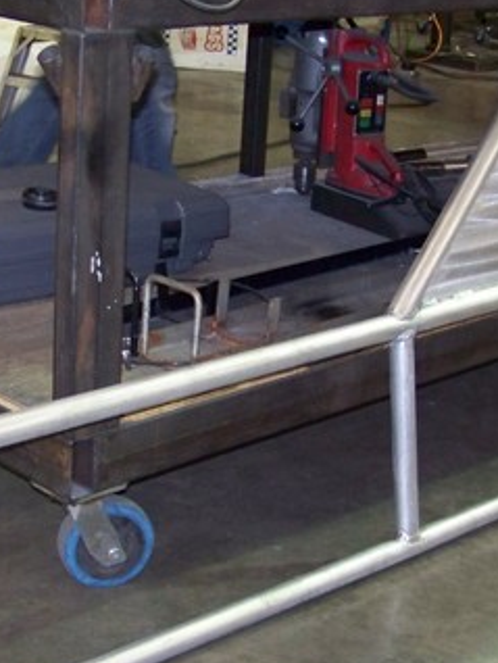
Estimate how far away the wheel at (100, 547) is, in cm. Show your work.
Edges: (57, 541), (155, 541)
True size ≈ 16.1 cm
Apparent size = 155 − 57 = 98 px
Focal length ≈ 1520 px
Distance = focal length × true size / apparent size = 1520 × 16.1 / 98 = 249.7 cm
